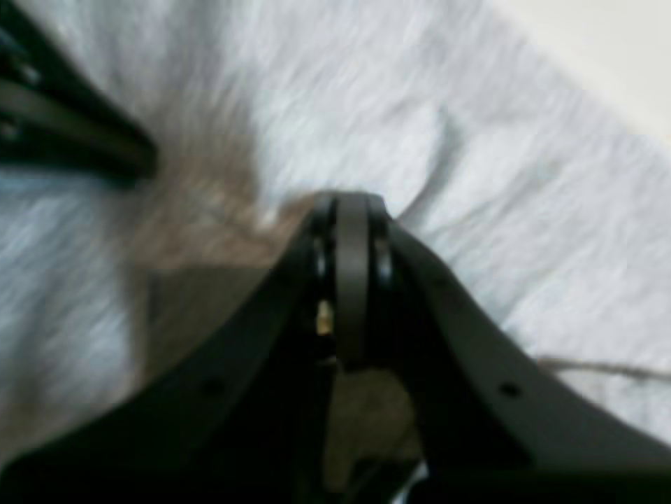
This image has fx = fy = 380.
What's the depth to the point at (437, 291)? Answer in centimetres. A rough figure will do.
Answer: about 8cm
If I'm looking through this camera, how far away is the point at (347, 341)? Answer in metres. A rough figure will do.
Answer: about 0.09m
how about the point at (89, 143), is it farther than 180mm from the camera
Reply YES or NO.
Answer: NO
